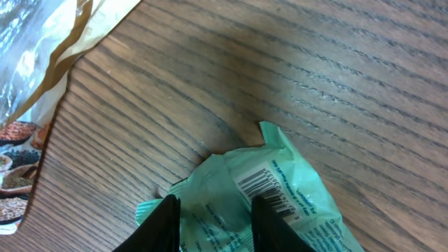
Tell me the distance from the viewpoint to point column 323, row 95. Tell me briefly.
9.5 centimetres, roughly.
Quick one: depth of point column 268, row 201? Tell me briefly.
About 8.7 centimetres from the camera.
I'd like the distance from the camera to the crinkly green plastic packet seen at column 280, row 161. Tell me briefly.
Around 8.8 centimetres.
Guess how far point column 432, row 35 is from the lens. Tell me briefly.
I'd estimate 8.6 centimetres.
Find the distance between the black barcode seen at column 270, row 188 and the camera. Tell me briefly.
Its depth is about 8.7 centimetres.
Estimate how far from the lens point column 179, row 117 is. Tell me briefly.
Roughly 10.6 centimetres.
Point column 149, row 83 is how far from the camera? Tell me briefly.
Looks like 10.6 centimetres.
